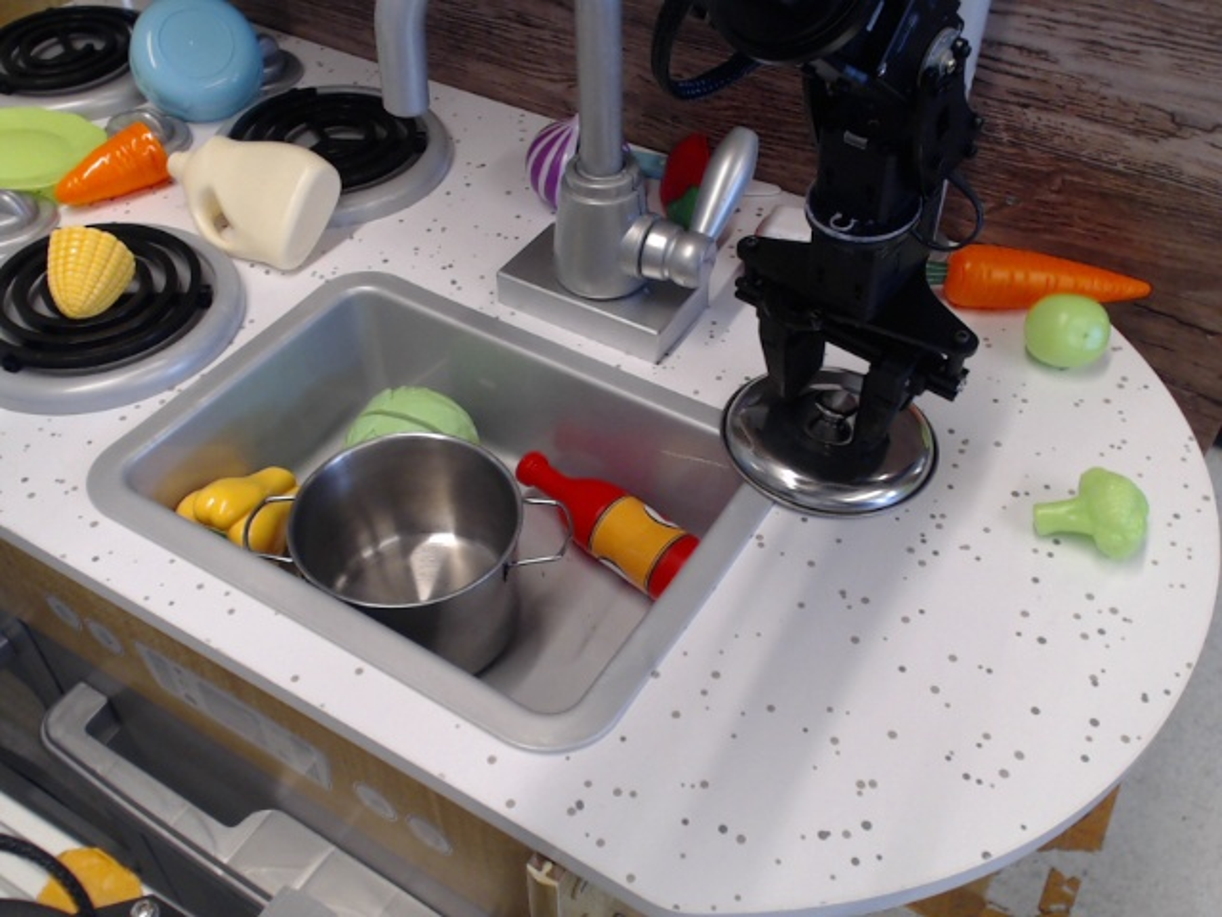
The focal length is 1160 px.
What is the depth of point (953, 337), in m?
0.43
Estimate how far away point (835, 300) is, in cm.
43.7
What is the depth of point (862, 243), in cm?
39.8
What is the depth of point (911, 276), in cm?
44.7
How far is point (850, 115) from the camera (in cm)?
38.3
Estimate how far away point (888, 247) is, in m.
0.41
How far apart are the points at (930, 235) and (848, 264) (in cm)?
4.5
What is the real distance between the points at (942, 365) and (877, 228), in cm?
7.2
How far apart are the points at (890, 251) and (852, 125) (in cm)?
5.2
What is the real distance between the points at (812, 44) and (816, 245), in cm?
13.8
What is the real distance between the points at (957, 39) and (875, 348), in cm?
12.9
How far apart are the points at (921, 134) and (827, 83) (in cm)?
3.4
